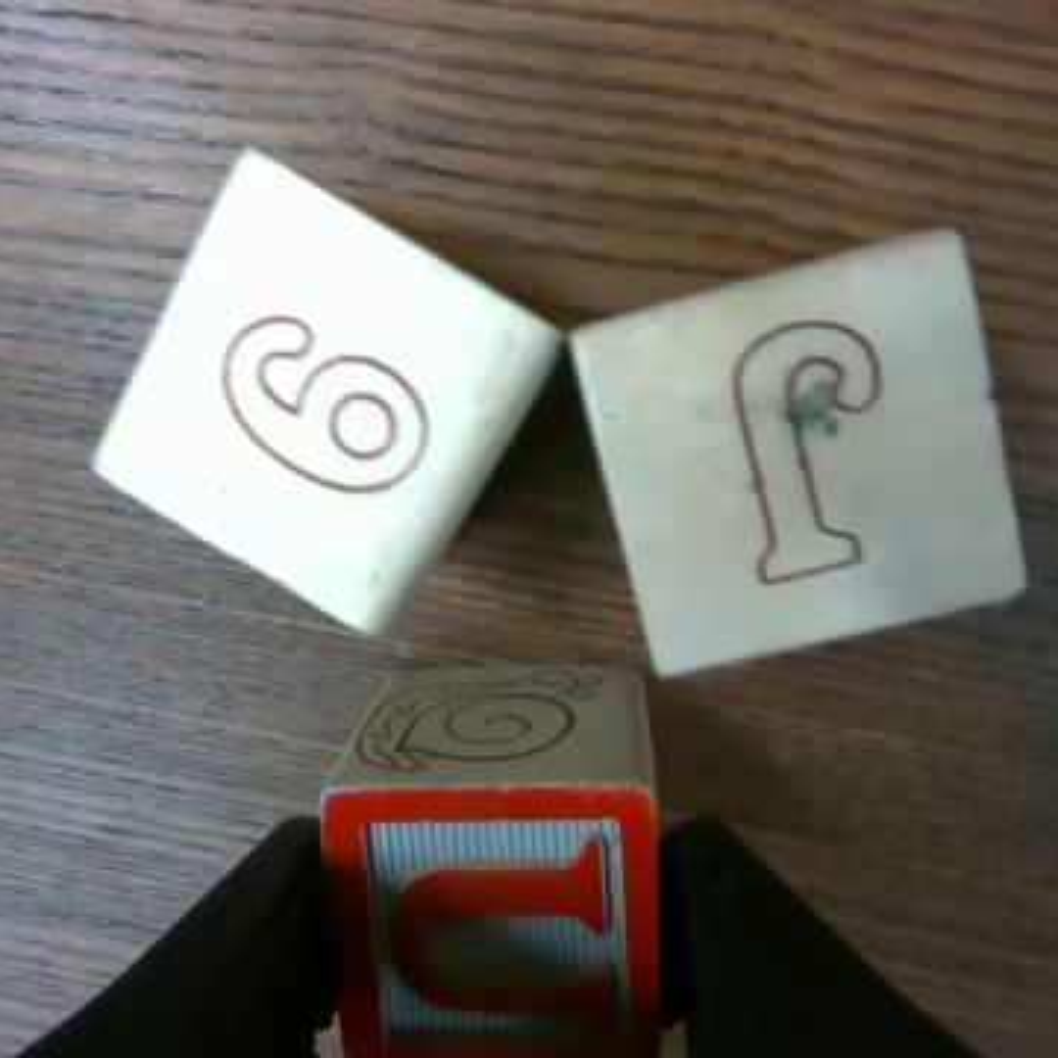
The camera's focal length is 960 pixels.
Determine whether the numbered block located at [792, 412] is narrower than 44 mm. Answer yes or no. yes
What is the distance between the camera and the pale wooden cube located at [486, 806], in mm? 81 mm
